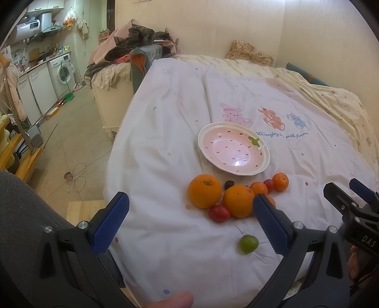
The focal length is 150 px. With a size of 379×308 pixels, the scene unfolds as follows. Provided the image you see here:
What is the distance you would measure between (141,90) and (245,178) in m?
0.445

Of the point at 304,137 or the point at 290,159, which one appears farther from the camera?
the point at 304,137

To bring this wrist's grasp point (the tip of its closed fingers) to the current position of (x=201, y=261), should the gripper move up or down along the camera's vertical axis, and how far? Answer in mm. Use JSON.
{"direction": "down", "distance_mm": 131}

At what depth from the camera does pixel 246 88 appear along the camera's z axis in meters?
0.692

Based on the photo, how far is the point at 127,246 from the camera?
0.611 feet

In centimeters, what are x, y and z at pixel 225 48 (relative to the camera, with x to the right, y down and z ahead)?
(42.9, -125.8, 140.2)

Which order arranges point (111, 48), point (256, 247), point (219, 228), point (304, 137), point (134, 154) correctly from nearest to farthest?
point (256, 247), point (219, 228), point (134, 154), point (304, 137), point (111, 48)

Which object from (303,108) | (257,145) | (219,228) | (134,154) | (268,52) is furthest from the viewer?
(268,52)

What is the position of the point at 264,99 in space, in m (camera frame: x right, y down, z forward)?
(0.364, -0.261, 0.627)

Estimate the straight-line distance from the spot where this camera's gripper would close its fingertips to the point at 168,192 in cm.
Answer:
14.4

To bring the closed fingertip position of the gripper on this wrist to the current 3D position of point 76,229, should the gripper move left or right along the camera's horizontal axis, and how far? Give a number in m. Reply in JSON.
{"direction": "left", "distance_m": 0.064}

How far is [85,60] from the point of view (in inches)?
76.43

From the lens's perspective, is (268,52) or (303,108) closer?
(303,108)

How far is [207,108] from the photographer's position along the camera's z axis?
0.512 metres

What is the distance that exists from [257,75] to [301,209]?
3.367ft

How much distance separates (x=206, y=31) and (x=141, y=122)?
5.201 ft

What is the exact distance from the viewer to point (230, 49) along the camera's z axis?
140.1 centimetres

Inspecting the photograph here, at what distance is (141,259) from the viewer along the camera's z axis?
0.567 feet

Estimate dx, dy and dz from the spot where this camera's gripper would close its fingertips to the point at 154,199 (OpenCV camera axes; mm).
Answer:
(-65, 51, 115)

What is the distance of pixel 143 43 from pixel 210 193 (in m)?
0.911

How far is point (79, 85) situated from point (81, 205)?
2742 millimetres

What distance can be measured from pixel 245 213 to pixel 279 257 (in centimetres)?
11.5

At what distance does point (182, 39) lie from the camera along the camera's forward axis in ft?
4.225

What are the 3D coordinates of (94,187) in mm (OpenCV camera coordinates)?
(-619, 225, 780)

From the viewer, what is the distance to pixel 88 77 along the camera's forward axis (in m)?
0.630

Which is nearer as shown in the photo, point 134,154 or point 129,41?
point 134,154

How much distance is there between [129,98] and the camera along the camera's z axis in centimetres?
81.1
